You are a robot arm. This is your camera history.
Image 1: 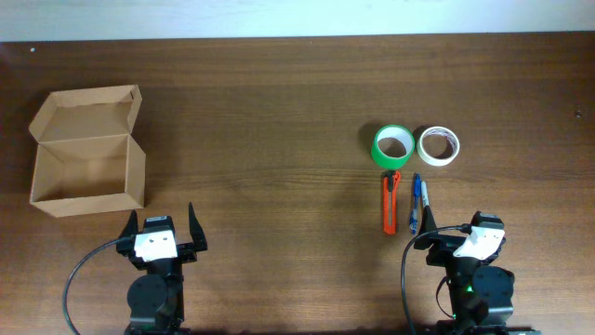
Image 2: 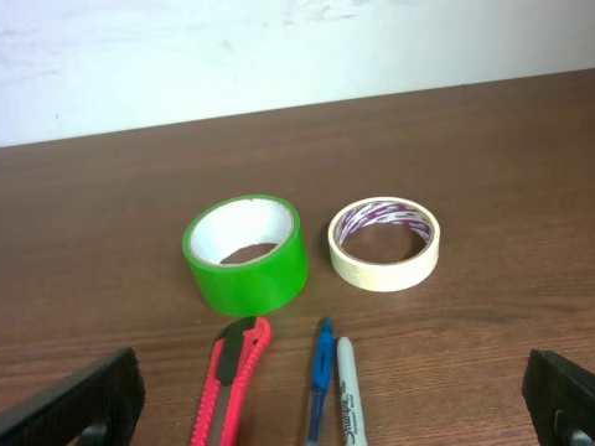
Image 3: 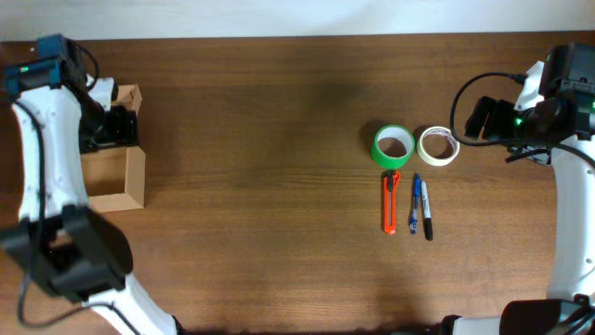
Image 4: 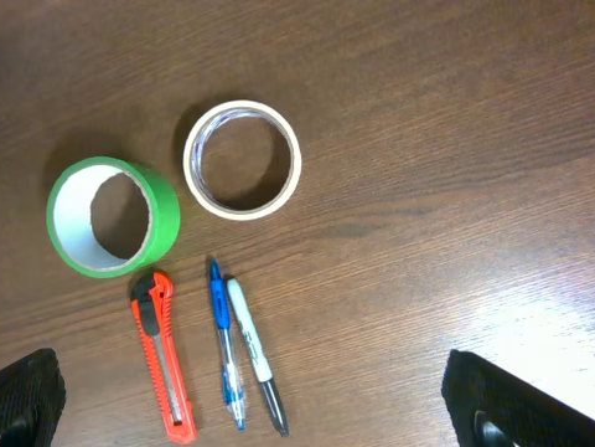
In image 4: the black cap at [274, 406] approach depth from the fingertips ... 16.5 cm.
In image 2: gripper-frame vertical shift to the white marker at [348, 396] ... Down by 12.2 cm.
